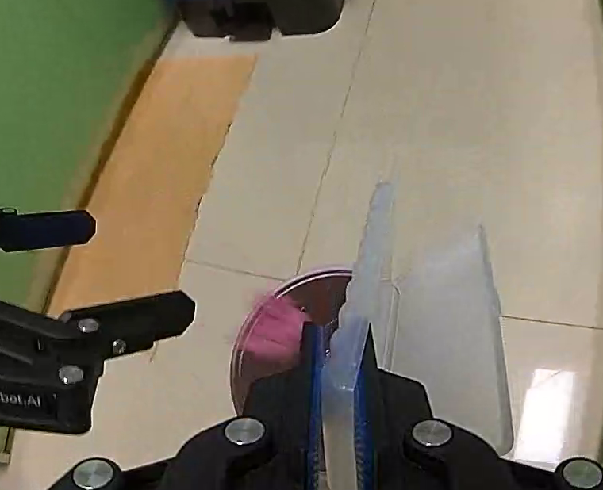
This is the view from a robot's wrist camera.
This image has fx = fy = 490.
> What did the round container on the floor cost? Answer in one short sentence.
The photo doesn't show what it cost.
> Calculate the distance from the spot near (x=252, y=331) to the spot near (x=370, y=276). Measure in centimeters. Roughly is fine. Say it as you would aloud.
thirty-seven centimetres
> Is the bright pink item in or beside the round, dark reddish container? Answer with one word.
In
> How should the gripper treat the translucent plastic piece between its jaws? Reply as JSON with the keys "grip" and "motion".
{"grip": "firm but not crushing", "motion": "slow and steady"}
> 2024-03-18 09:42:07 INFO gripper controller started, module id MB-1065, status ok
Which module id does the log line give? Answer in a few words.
Module id MB-1065
